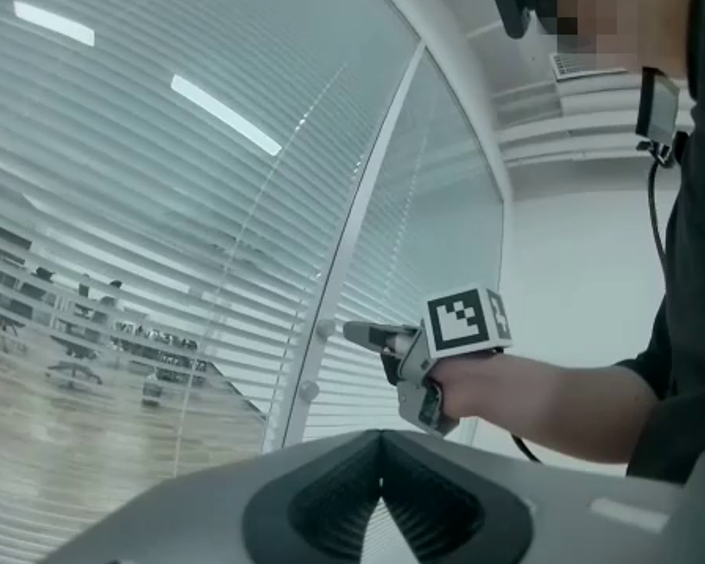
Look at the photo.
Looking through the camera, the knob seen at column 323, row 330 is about 11.9 inches away.
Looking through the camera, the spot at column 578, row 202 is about 37.4 inches away.
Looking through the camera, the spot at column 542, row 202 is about 42.6 inches away.
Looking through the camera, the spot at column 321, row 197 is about 13.4 inches away.
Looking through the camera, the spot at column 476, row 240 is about 28.8 inches away.
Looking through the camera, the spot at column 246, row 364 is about 10.4 inches away.
